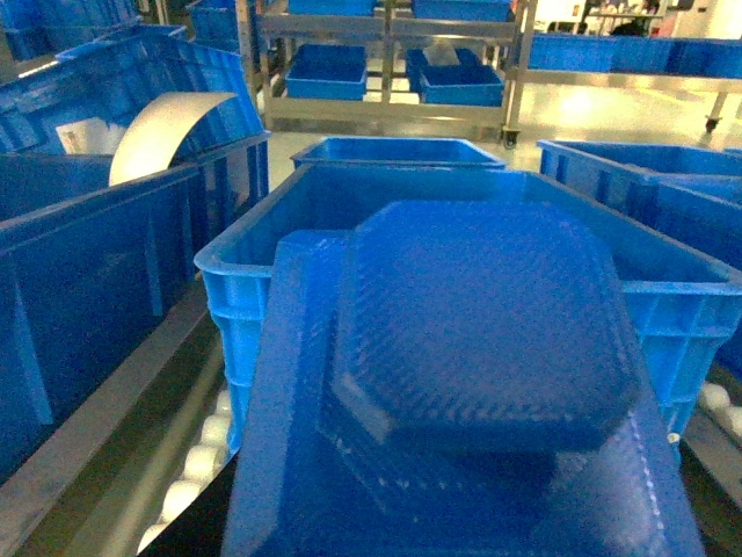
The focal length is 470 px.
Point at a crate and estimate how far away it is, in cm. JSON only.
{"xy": [349, 151], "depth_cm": 106.5}
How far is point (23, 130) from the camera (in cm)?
64.0
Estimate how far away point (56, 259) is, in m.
0.353
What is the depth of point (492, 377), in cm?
7.0
